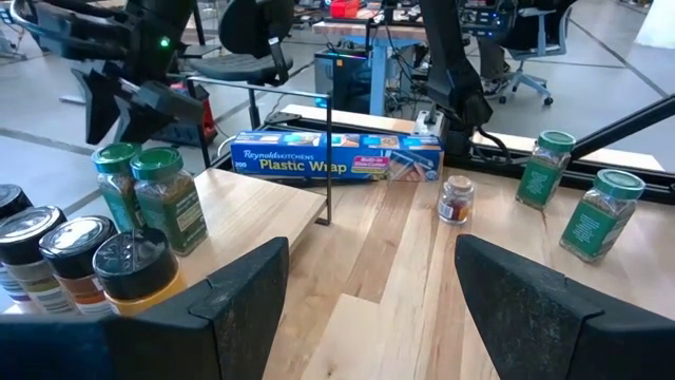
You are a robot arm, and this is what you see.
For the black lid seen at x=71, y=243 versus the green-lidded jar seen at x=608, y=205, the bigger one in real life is the green-lidded jar.
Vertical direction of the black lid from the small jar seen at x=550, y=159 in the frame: down
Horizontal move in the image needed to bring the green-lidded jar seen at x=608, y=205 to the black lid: left.
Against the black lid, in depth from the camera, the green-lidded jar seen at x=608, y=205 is farther.
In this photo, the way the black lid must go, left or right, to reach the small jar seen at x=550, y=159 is right.
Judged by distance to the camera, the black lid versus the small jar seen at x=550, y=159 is closer.
